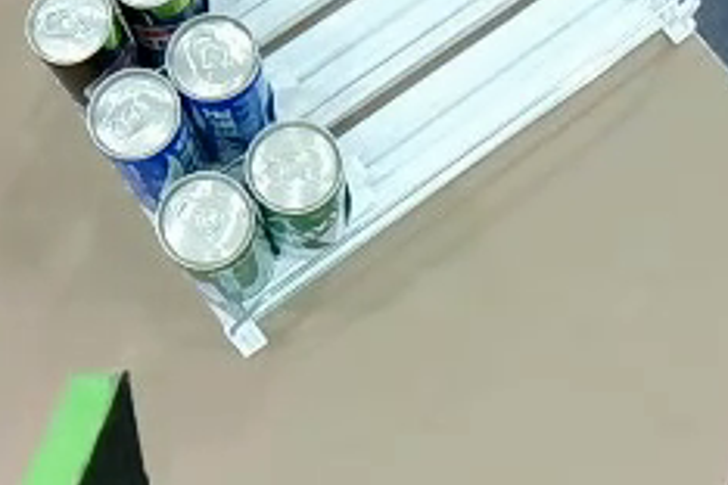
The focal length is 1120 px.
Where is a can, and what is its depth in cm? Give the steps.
Pixel: (300, 184)
Edge pixels: (247, 184), (346, 184)
Apparent size = 346 - 247 = 99 px
True size: about 5.2 cm
Depth = focal length * true size / apparent size = 1120 * 5.2 / 99 = 58.8 cm
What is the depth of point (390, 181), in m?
0.72
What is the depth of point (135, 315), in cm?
69.5
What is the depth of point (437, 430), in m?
0.68
